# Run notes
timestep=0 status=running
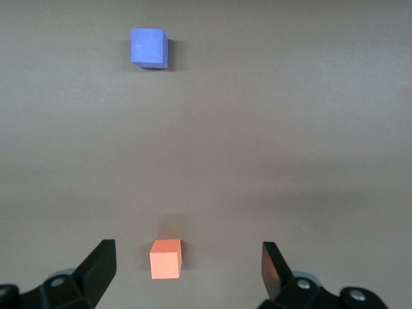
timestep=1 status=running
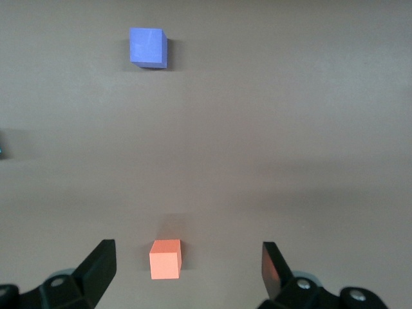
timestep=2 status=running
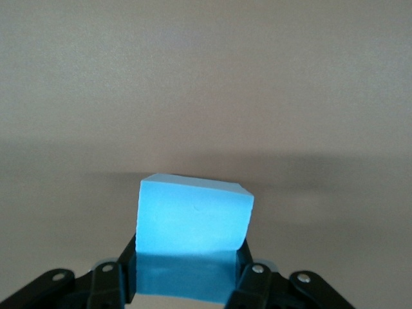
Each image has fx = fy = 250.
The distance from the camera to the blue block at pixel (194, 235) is 13.6 centimetres.
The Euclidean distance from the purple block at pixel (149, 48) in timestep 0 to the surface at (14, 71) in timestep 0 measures 30.5 centimetres.
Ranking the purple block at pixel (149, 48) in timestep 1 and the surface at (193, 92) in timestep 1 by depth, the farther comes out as the surface at (193, 92) in timestep 1.
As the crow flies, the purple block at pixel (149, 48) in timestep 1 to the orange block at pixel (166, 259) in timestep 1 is 43.0 centimetres.
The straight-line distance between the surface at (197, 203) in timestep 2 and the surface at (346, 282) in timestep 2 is 16.9 centimetres.
